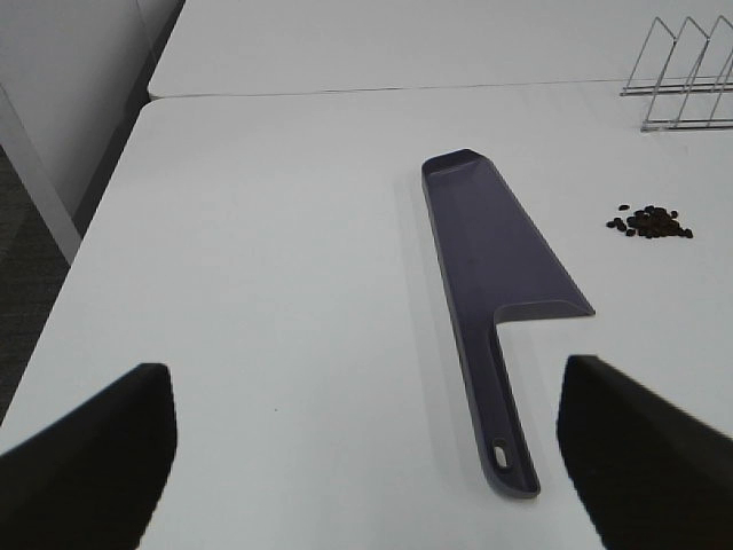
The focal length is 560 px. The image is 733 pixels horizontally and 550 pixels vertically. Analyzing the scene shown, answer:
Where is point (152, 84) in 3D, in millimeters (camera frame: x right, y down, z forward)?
(-260, -204, 700)

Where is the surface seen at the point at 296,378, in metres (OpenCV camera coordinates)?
(-0.052, 0.097, 0.428)

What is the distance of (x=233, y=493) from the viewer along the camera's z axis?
0.374 metres

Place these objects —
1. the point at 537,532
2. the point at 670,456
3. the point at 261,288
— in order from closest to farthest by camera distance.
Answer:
the point at 670,456 < the point at 537,532 < the point at 261,288

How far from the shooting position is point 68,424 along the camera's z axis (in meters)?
0.090

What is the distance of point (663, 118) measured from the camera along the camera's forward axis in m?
0.633

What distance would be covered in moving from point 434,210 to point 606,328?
0.183 metres

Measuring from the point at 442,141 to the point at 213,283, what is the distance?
11.40 inches

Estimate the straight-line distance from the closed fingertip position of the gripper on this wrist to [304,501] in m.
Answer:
0.284

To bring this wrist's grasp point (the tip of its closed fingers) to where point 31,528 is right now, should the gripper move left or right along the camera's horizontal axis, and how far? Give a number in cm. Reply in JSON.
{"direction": "left", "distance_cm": 4.1}

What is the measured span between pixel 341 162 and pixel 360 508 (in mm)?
347

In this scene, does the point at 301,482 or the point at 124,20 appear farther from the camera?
the point at 124,20

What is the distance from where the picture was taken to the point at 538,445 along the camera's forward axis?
390mm

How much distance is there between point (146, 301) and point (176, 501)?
0.173 metres

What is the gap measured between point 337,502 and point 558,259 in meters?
0.277

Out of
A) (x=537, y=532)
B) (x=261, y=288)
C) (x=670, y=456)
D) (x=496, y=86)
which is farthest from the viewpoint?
(x=496, y=86)

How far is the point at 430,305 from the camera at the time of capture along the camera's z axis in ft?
1.546

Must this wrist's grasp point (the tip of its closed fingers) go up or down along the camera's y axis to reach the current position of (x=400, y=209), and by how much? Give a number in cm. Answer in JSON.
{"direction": "up", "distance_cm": 7.1}

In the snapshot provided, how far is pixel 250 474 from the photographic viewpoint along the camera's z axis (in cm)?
38.1

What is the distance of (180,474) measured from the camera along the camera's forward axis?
38.2 cm

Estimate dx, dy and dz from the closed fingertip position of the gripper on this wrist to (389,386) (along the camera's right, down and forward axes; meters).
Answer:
(0.019, 0.070, 0.302)

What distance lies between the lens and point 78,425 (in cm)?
9.0

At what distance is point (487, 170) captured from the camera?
22.69 inches

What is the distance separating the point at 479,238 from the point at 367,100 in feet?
0.812

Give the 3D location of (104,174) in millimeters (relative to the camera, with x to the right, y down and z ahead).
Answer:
(-308, -89, 675)

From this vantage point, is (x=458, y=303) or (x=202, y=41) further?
(x=202, y=41)

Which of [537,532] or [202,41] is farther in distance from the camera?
[202,41]
